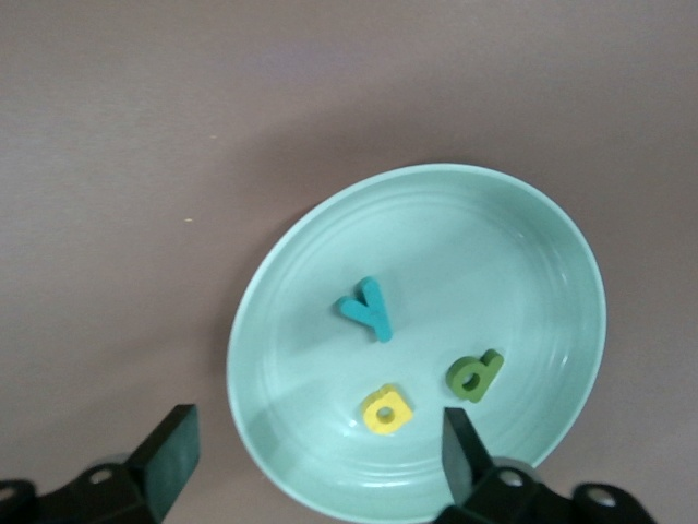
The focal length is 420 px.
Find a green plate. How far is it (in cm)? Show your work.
Location: (491, 240)
Edge pixels: (238, 430), (591, 251)
Size in the image = √((591 - 238)² + (430 - 251)²) = 396 px
Physical size ≈ 19.7 cm
Depth = focal length · physical size / size in the image = 420 · 19.7 / 396 = 20.9 cm
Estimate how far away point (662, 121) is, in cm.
23.5
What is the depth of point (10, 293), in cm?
19.6
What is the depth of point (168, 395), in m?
0.22
